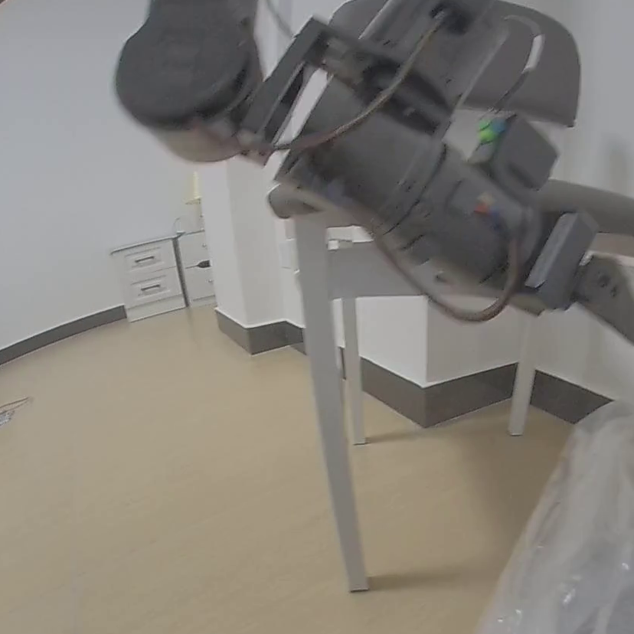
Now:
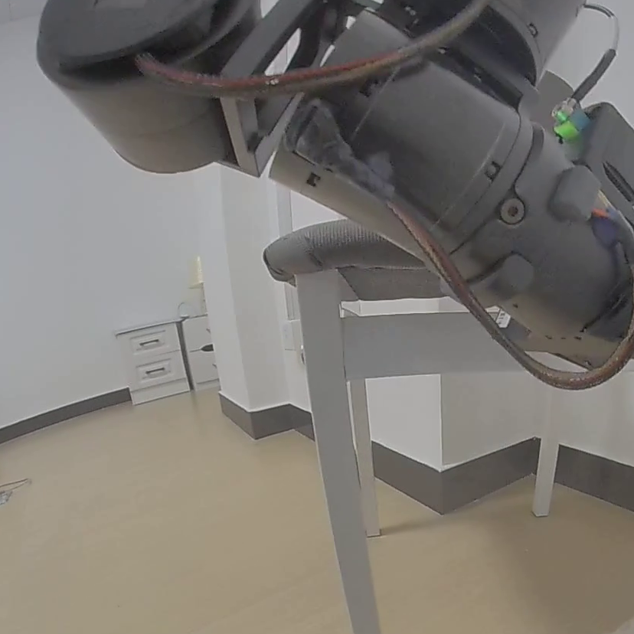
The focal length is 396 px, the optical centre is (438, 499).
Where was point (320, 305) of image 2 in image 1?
[311, 239]
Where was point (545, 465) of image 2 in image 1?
[521, 388]
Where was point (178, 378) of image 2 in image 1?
[173, 295]
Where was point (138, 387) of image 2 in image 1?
[133, 305]
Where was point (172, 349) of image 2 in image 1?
[168, 266]
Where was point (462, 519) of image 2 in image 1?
[442, 433]
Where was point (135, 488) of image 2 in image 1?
[136, 402]
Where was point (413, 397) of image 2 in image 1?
[401, 317]
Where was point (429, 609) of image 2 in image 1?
[403, 507]
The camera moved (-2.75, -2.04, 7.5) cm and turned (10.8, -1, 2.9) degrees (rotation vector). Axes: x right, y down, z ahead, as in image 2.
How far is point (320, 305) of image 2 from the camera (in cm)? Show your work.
Same point in image 1: (311, 239)
Lens distortion: too large to triangulate
Depth: about 20.8 cm
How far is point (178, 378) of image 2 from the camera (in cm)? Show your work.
Same point in image 1: (173, 295)
Lens distortion: too large to triangulate
Depth: about 227.8 cm
